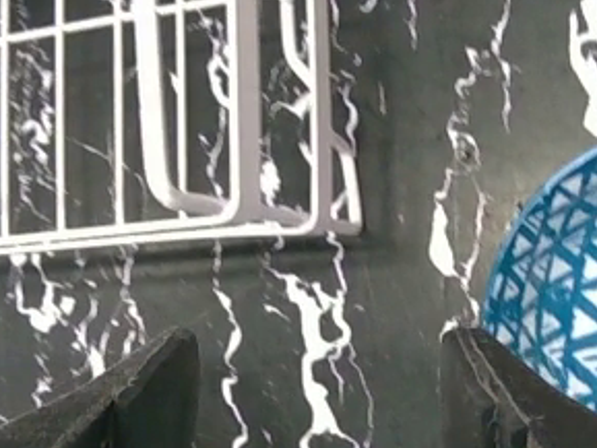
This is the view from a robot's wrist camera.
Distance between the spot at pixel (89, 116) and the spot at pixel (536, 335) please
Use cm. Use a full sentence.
The distance separating the spot at pixel (89, 116) and the spot at pixel (536, 335) is roughly 21.7 cm.
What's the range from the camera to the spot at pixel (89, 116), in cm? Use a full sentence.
The z-distance from the camera to the spot at pixel (89, 116) is 36.6 cm.
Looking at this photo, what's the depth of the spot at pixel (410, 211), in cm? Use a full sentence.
The spot at pixel (410, 211) has a depth from the camera of 30.5 cm.
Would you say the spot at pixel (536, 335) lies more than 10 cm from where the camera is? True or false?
True
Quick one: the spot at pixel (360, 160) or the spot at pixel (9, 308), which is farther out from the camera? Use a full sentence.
Of the two, the spot at pixel (9, 308) and the spot at pixel (360, 160), the farther is the spot at pixel (9, 308).
